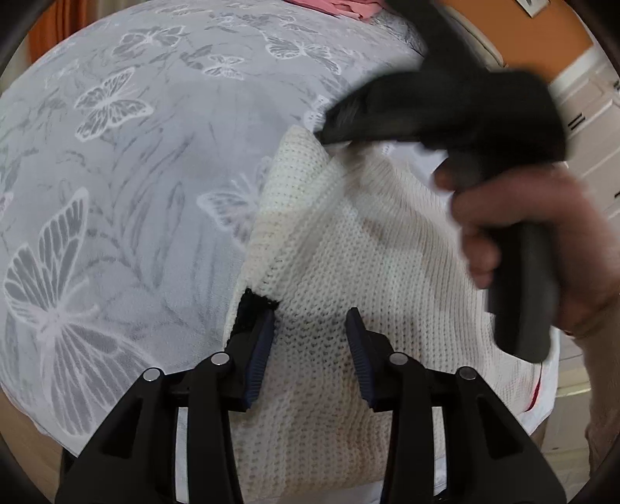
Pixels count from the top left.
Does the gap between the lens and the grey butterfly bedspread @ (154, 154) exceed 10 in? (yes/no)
No.

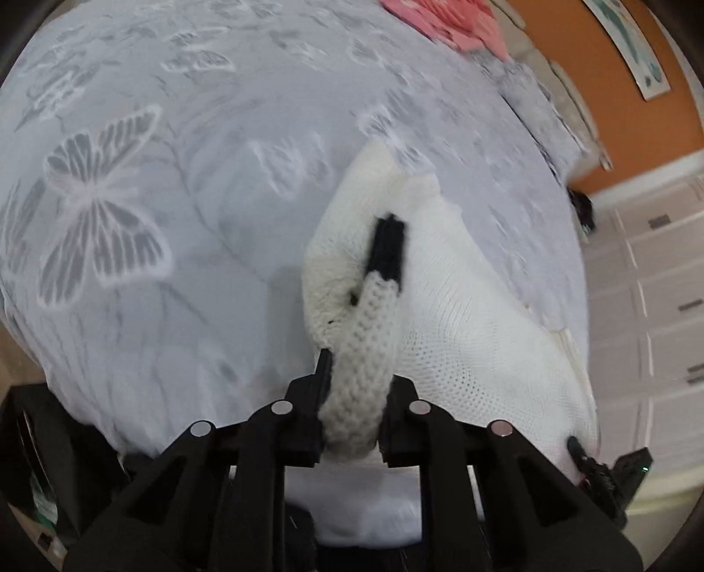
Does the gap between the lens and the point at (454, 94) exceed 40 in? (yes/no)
No.

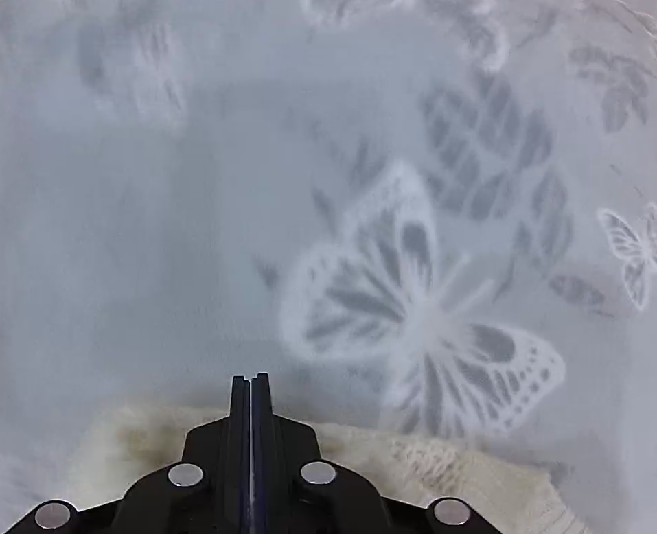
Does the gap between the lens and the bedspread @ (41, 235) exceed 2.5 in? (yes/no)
Yes.

